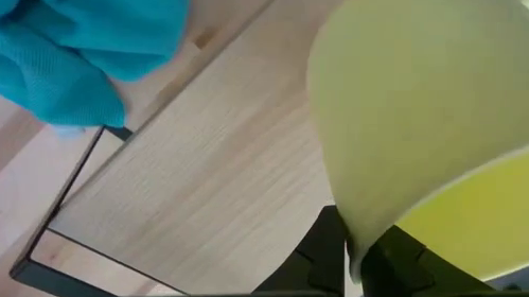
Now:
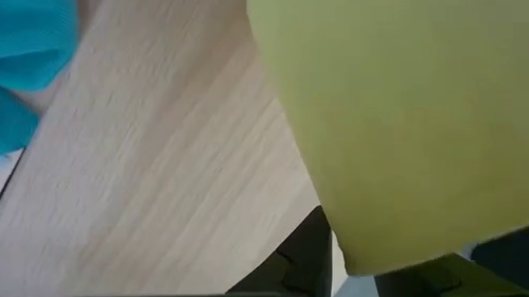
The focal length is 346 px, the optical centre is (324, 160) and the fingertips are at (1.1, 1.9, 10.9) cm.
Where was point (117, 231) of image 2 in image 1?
[178, 212]
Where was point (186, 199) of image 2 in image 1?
[238, 201]
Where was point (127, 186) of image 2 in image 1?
[200, 176]
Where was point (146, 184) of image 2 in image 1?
[214, 179]
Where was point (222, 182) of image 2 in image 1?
[270, 193]
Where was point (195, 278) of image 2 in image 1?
[219, 273]
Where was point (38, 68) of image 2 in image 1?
[139, 65]
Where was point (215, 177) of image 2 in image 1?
[266, 188]
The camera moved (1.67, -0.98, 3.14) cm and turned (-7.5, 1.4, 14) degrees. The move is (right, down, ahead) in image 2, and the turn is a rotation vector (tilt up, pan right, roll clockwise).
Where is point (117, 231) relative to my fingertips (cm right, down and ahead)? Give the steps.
Same point in image 1: (178, 212)
Lens distortion: small
Corrected for the turn = (178, 212) rotated by (7.5, -1.4, -14) degrees = (182, 201)
Disparity in x = 182 - 117 = 65 px
Pixels from centre = 182 - 324 = -142 px
Depth = (focal length · move right - pixels from centre · move ahead) / disparity = (346 · 1.67 - (-142) · 3.14) / 65 = (577.82 - (-445.88)) / 65 = 1023.7 / 65 = 15.7 cm
Right of the camera = (x - centre x) · depth / focal length = (117 - 324) · 15.7 / 346 = -9.4 cm
Down from the camera = (y - centre y) · depth / focal length = (231 - 160) · 15.7 / 346 = 3.2 cm
Offset = (right, down, depth) - fingertips = (-9.4, 3.2, 15.7) - (1.1, 1.9, 10.9) = (-10.5, 1.3, 4.8) cm
Between the fingers? no
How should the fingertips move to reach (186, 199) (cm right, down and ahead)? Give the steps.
Same point in image 1: (238, 201)
Lens distortion: small
Corrected for the turn = (238, 201) rotated by (7.5, -1.4, -14) degrees = (237, 177)
Disparity in x = 237 - 186 = 51 px
Pixels from centre = 237 - 324 = -87 px
Depth = (focal length · move right - pixels from centre · move ahead) / disparity = (346 · 1.67 - (-87) · 3.14) / 51 = (577.82 - (-273.18)) / 51 = 851 / 51 = 16.7 cm
Right of the camera = (x - centre x) · depth / focal length = (186 - 324) · 16.7 / 346 = -6.7 cm
Down from the camera = (y - centre y) · depth / focal length = (199 - 160) · 16.7 / 346 = 1.9 cm
Offset = (right, down, depth) - fingertips = (-6.7, 1.9, 16.7) - (1.1, 1.9, 10.9) = (-7.8, 0.0, 5.8) cm
Between the fingers? no
